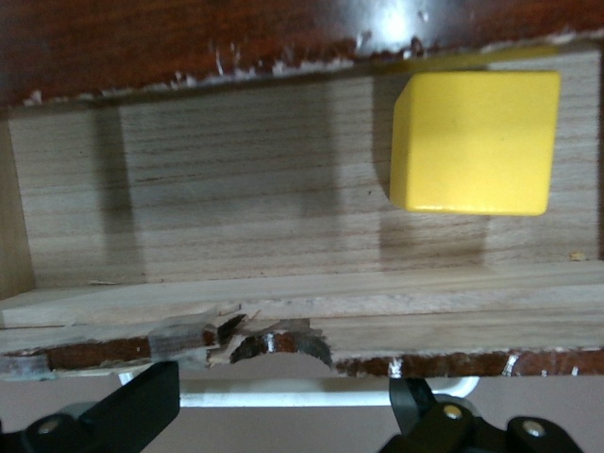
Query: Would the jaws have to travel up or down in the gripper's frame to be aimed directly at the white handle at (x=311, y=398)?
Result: down
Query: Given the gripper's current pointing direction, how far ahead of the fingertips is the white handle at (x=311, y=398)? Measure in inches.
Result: 0.7 inches
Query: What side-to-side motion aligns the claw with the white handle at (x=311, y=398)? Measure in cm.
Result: right: 1.4 centimetres
